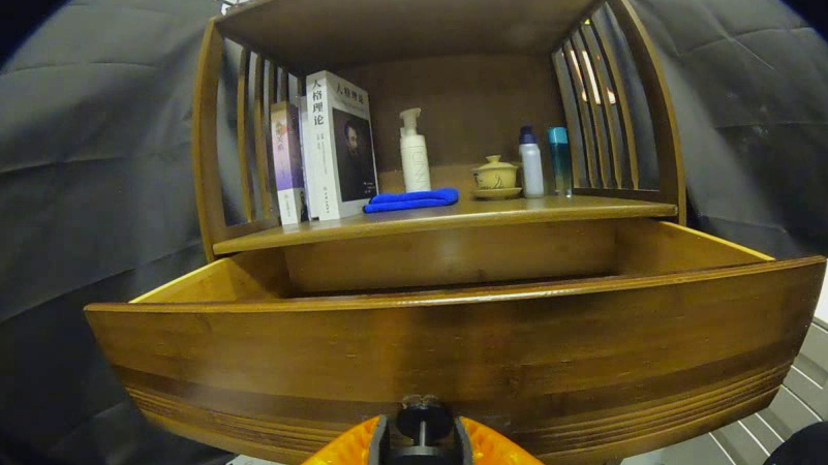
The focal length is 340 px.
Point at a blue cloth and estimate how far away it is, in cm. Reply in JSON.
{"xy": [411, 199], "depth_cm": 48.8}
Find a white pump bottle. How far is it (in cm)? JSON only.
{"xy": [414, 150], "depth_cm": 50.3}
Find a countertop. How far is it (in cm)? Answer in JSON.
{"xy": [463, 212], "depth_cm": 33.4}
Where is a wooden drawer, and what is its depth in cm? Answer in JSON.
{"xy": [453, 357], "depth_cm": 13.8}
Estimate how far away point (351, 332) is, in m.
0.139
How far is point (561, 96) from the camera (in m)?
0.508
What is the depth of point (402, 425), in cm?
13.8
